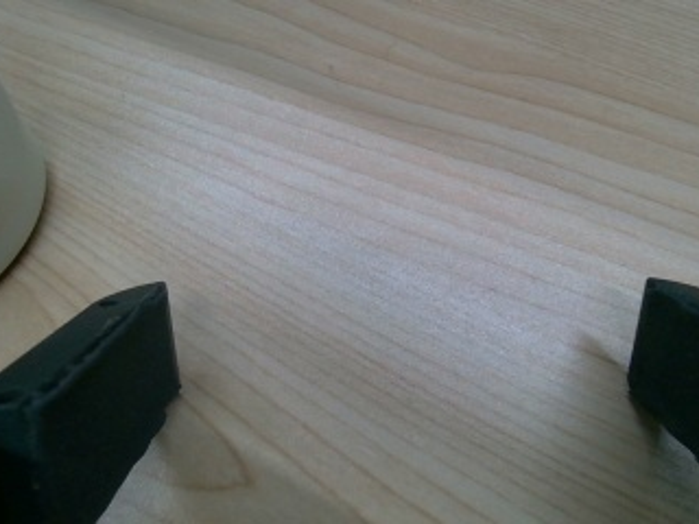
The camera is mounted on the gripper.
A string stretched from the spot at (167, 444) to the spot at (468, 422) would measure 0.06 m.
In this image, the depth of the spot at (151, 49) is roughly 0.14 m.
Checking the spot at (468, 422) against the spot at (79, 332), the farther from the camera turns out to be the spot at (468, 422).
